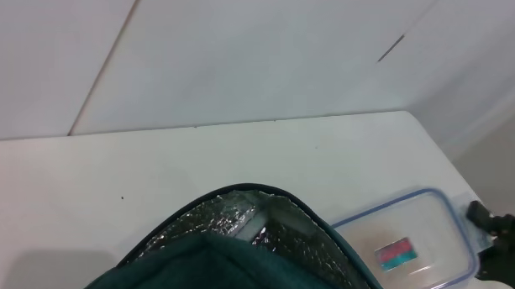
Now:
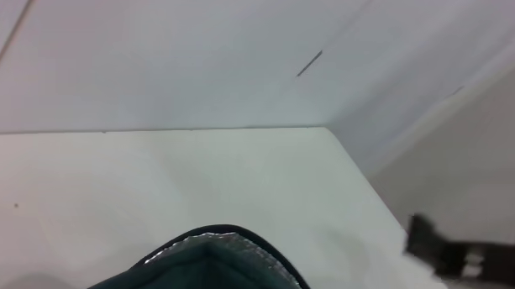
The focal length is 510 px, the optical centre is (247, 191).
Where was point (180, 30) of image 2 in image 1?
[264, 27]
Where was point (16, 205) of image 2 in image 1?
[122, 196]
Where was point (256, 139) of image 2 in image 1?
[334, 126]
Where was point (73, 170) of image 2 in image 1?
[167, 163]
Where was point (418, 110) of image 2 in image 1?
[503, 90]
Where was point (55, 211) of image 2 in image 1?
[154, 201]
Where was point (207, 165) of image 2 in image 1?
[287, 155]
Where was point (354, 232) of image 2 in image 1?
[436, 218]
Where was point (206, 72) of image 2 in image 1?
[287, 65]
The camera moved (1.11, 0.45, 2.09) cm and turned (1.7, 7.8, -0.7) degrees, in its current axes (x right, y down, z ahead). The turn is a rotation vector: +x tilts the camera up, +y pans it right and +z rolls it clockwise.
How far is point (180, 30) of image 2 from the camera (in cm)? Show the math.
In image 1: (264, 27)
Lens distortion: small
Without the rotation = (264, 27) rotated by (-1.7, -7.8, 0.7) degrees = (196, 43)
Shift in x = 196 - 180 = 16 px
Pixels from centre = 196 - 247 = -51 px
Depth = (focal length * move right - pixels from centre * move ahead) / shift = (510 * 1.11 - (-51) * 2.09) / 16 = (566.1 - (-106.59)) / 16 = 672.69 / 16 = 42.0 cm
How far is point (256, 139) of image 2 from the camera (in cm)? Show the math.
In image 1: (334, 126)
Lens distortion: small
Without the rotation = (334, 126) rotated by (-1.7, -7.8, 0.7) degrees = (264, 143)
Shift in x = 264 - 256 = 8 px, too small to triangulate
Depth by eye: about 70.2 cm
